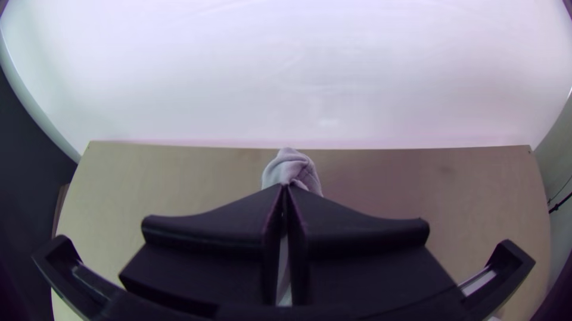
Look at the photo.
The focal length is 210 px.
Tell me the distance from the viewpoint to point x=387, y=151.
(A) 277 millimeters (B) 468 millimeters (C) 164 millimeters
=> (A) 277 millimeters
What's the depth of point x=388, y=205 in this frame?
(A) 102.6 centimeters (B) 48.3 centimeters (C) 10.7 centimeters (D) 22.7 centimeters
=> (D) 22.7 centimeters
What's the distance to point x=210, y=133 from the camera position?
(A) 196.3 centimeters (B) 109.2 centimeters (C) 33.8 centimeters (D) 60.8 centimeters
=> (C) 33.8 centimeters
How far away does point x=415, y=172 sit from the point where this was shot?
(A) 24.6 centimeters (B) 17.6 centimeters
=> (A) 24.6 centimeters
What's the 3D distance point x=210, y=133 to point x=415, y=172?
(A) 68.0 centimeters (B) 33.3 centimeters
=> (B) 33.3 centimeters
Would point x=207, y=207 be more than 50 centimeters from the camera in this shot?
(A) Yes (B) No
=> (B) No
